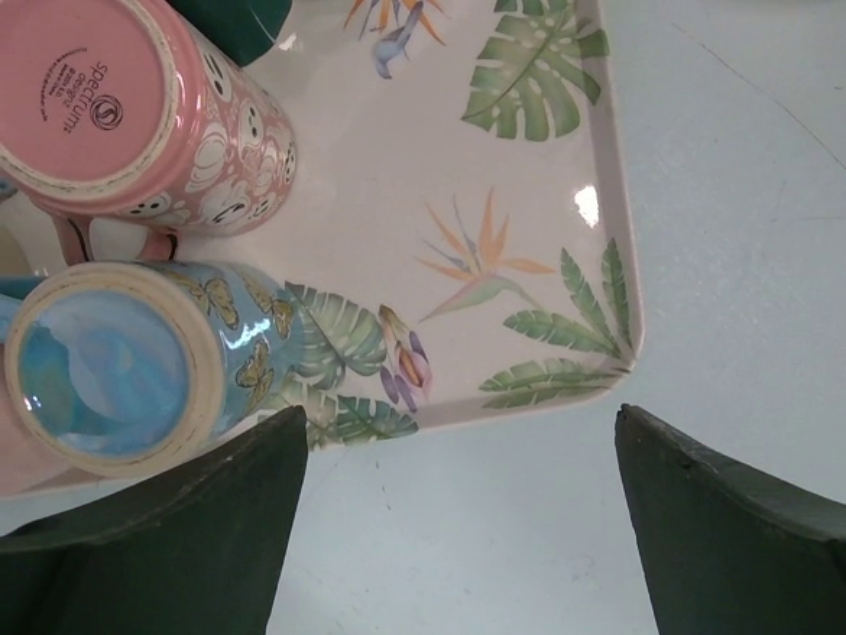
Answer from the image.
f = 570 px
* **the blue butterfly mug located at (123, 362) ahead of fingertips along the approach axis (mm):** 48
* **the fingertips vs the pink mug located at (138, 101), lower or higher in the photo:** lower
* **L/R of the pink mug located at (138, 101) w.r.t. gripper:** left
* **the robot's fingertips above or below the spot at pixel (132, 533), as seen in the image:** above
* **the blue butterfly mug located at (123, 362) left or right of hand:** left
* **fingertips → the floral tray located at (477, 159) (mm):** 205
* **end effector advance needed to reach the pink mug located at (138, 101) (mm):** 110
